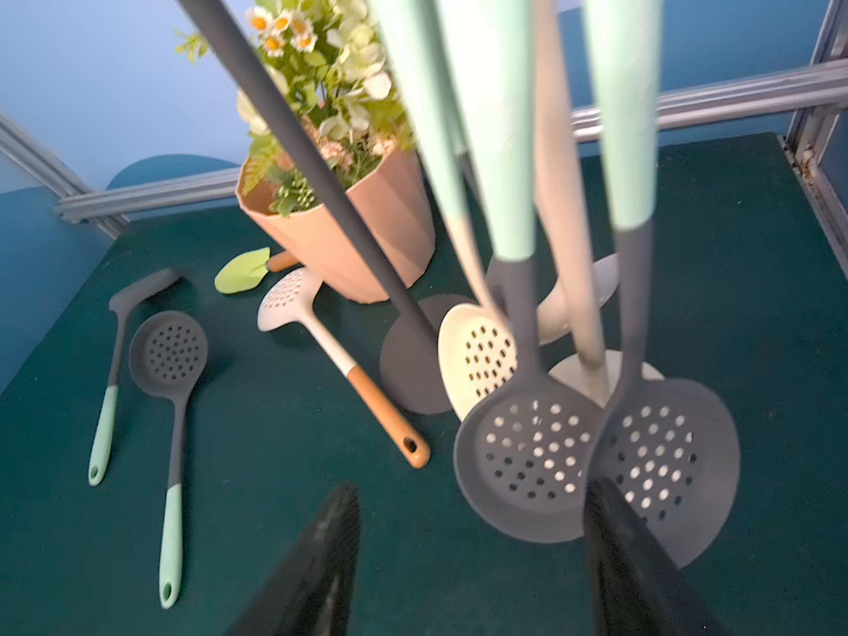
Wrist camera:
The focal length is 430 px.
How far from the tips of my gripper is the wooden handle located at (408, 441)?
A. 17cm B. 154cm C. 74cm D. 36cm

D

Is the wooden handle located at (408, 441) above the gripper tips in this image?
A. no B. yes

B

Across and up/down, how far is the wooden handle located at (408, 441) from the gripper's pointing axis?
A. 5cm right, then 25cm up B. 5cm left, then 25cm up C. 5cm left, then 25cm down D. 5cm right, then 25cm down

C

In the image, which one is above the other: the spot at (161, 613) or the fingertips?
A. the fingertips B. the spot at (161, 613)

A

